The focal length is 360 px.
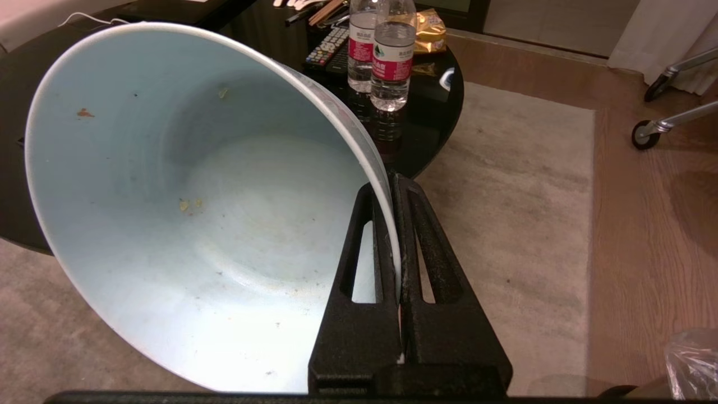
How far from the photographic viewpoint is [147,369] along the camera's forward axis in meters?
0.754

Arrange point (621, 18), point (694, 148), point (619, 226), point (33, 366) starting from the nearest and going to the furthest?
point (33, 366) → point (619, 226) → point (694, 148) → point (621, 18)

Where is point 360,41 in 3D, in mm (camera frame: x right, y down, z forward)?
(2, -272, 601)

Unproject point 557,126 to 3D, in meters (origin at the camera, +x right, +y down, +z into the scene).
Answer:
(0.732, -0.286, 1.323)

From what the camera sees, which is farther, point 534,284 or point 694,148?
point 694,148

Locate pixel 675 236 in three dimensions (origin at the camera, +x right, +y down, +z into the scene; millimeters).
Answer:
(894, 92, 1012)

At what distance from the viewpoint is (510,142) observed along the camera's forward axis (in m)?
1.262

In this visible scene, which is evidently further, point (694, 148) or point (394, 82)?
point (694, 148)

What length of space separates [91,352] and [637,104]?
1960 mm

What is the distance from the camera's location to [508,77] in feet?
5.115

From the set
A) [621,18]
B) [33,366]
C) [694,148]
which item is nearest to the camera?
[33,366]

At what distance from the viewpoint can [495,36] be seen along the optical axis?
1.824m

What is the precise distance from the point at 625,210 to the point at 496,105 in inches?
23.29

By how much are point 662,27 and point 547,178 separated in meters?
0.923

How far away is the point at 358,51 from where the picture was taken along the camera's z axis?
61.6 cm

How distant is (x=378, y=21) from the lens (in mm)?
548

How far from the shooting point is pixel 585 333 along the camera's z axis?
0.816 m

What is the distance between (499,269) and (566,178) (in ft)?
1.482

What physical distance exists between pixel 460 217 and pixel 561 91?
880 millimetres

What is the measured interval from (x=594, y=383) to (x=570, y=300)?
19.0 centimetres

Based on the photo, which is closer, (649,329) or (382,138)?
(382,138)

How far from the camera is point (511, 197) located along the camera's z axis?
3.566 ft

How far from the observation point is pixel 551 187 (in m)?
1.116
